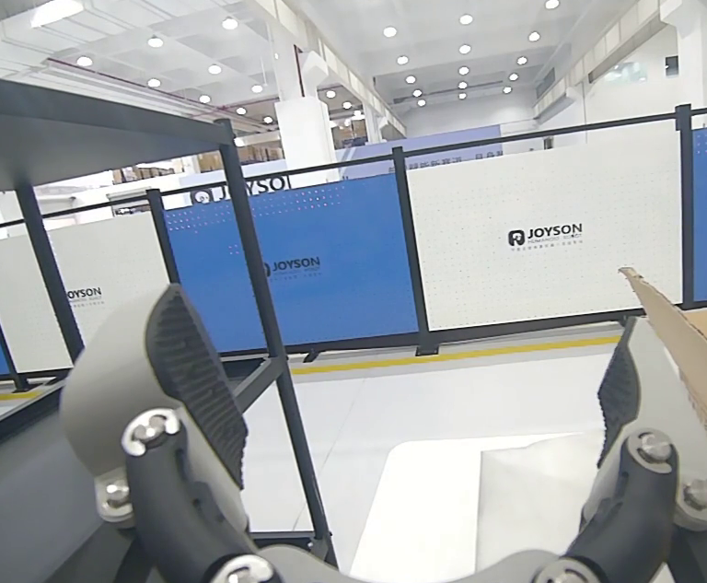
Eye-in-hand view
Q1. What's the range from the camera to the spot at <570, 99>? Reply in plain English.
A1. The spot at <570, 99> appears at a camera distance of 18.3 feet.

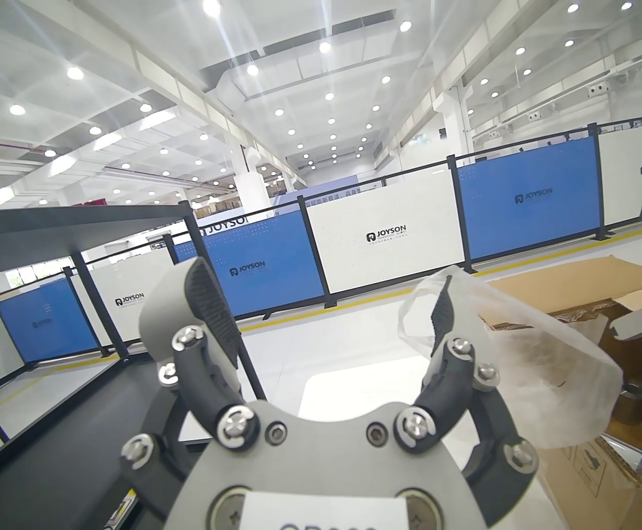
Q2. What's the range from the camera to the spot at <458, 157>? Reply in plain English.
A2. The spot at <458, 157> appears at a camera distance of 7.2 feet.

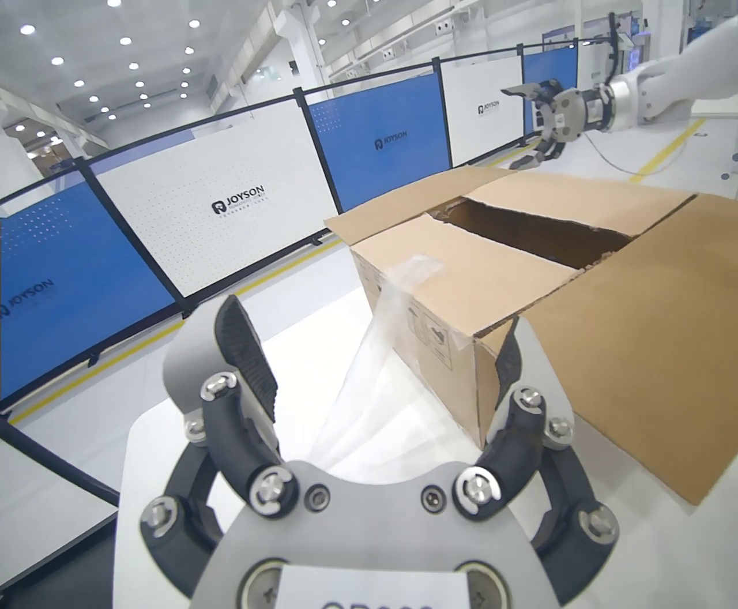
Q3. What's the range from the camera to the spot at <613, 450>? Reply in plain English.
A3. The spot at <613, 450> appears at a camera distance of 0.8 feet.

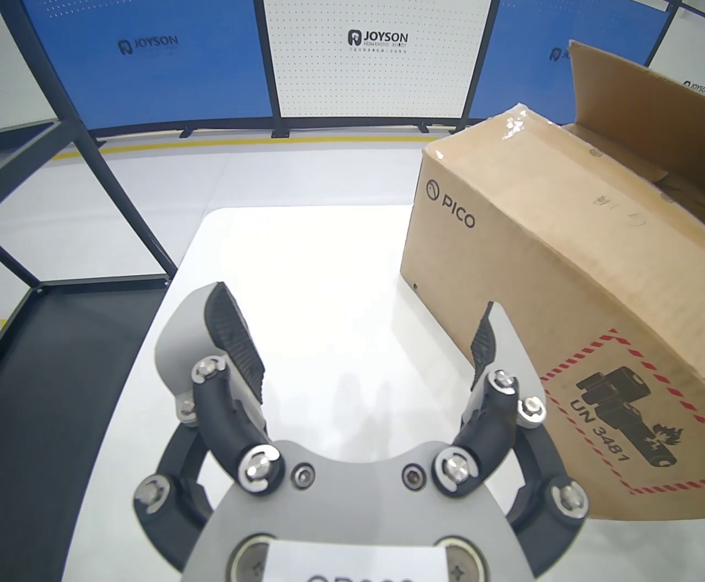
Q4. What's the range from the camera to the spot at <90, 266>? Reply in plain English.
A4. The spot at <90, 266> appears at a camera distance of 3.7 feet.

